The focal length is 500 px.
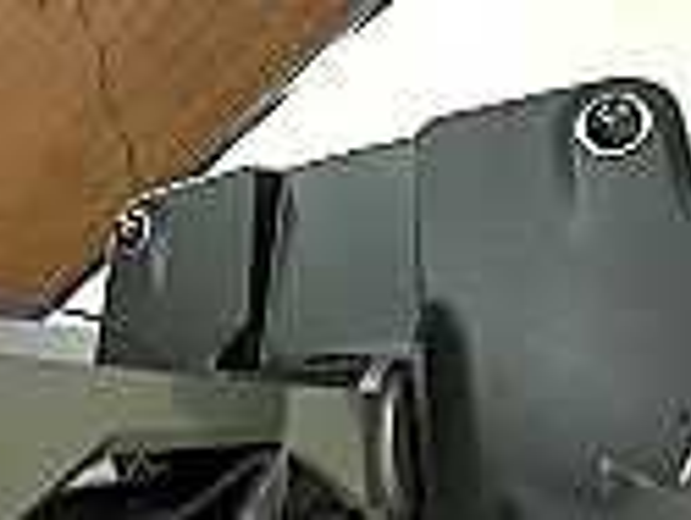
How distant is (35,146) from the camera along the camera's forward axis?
3.867ft

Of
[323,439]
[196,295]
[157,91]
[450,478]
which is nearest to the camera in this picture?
[323,439]

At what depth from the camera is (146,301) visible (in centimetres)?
61.1

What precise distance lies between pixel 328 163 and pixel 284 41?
0.448 metres

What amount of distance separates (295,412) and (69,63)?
1129 mm

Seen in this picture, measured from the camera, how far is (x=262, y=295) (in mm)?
557

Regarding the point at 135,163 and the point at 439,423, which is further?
the point at 135,163

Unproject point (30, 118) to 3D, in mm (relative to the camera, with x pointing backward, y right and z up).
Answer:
(-1168, -713, 321)

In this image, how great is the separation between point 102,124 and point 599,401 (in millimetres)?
1104

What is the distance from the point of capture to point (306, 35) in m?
0.888

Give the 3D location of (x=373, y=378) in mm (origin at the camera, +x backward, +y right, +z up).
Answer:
(-364, 21, -87)

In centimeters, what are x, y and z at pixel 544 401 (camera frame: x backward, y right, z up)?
(-38.1, 15.5, -11.0)

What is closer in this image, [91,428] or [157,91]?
[91,428]

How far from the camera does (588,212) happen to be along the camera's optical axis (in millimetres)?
402

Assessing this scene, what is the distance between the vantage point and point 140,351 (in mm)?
596

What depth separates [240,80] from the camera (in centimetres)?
96.0

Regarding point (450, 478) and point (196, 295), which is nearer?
point (450, 478)

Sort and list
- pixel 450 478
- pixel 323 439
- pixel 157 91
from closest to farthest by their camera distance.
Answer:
pixel 323 439 → pixel 450 478 → pixel 157 91

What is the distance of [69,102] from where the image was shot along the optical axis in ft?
3.705

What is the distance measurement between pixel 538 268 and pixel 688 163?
0.460 ft

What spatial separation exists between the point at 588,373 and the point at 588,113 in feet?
0.711

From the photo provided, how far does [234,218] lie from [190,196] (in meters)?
0.077

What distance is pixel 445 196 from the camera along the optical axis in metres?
0.456
